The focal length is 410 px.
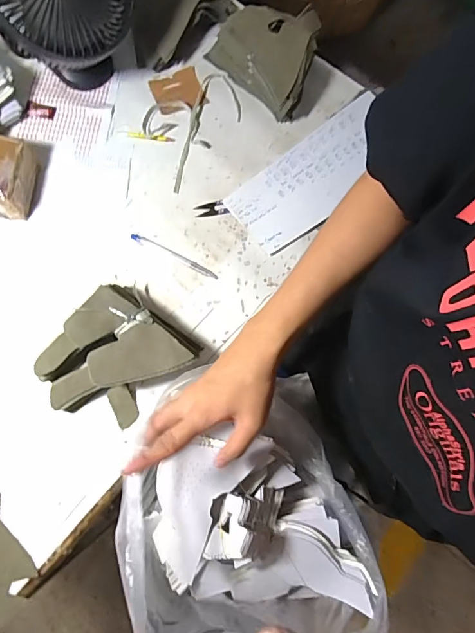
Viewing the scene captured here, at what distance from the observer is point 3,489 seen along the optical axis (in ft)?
1.72

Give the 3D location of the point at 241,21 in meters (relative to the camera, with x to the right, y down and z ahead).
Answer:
(0.006, -0.450, 0.620)

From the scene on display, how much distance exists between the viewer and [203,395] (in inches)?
15.58

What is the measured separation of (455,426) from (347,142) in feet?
1.67

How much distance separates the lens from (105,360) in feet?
1.70

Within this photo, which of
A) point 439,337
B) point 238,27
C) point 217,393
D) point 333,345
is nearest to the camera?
point 439,337

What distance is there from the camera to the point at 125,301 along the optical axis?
0.54 meters

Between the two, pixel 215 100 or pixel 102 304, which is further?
pixel 215 100

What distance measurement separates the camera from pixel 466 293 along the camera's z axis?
252mm

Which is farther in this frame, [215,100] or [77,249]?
[215,100]

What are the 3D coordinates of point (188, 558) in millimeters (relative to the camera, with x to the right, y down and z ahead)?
(-53, 262, 440)

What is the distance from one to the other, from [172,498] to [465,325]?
1.210ft

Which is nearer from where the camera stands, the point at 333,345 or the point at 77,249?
the point at 333,345

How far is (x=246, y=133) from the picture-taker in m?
0.68

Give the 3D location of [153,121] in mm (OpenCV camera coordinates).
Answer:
(-139, -323, 672)

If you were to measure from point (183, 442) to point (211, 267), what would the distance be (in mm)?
299

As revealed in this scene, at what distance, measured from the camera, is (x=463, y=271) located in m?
0.26

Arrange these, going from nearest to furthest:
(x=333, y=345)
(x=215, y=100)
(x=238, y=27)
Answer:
1. (x=333, y=345)
2. (x=238, y=27)
3. (x=215, y=100)

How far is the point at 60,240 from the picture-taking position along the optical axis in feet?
2.05

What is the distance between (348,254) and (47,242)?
46.7 centimetres

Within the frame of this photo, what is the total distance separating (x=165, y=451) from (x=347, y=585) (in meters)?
0.28

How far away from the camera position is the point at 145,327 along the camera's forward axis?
1.714 feet

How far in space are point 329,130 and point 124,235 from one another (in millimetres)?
371
